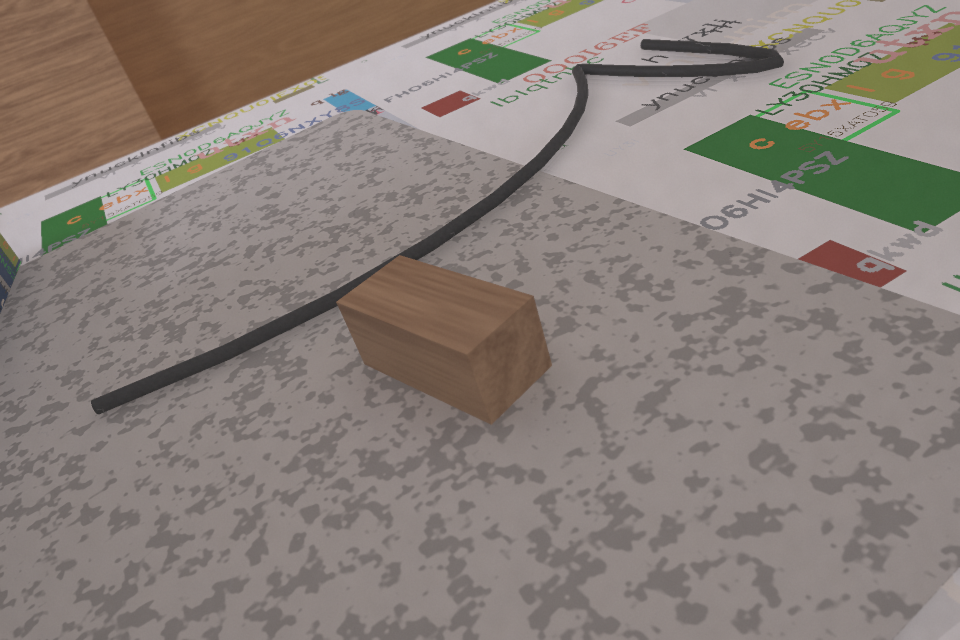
Would you say the surface at (170, 369) sits under 50 centimetres away from the camera? True or false?
Answer: true
Need depth of the block at pixel (448, 335) from the camera.
Answer: 18.3 centimetres
Which is more close to camera, the surface at (425, 354) or the surface at (545, 314)?
Answer: the surface at (425, 354)
